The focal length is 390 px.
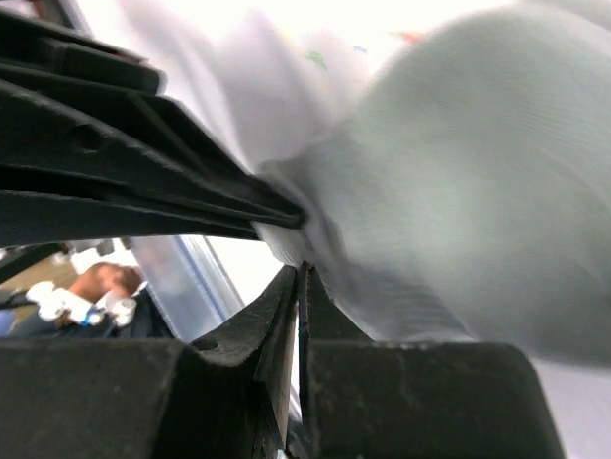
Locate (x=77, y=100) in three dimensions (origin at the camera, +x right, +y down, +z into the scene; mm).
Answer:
(-73, -41, 124)

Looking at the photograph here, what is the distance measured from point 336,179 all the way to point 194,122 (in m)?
0.067

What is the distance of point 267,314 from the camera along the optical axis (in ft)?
0.312

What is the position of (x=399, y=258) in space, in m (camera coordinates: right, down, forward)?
(0.032, 0.010, 0.131)

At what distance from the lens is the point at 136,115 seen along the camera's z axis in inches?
5.57

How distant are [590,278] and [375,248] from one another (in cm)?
6.8

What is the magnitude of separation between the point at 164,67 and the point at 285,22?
0.131 meters

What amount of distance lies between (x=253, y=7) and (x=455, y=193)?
0.323 feet

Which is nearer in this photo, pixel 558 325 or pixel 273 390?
pixel 273 390

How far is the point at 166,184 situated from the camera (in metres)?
0.126

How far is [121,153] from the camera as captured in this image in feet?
0.381

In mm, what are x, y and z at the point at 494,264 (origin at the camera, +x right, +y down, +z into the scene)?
(50, 9, 100)

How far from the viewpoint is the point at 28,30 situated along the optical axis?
121 mm

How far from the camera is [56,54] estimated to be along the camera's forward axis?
0.396 ft

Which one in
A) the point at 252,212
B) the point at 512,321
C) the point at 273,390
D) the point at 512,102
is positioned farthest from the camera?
the point at 252,212

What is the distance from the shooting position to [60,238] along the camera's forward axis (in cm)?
12.0

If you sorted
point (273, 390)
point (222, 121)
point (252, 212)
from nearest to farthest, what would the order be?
point (273, 390) → point (252, 212) → point (222, 121)

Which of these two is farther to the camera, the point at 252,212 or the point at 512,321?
the point at 252,212

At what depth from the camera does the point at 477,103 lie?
0.289 ft

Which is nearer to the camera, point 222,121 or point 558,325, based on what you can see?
point 558,325

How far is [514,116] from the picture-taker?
3.22 inches

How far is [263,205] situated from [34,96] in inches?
2.98
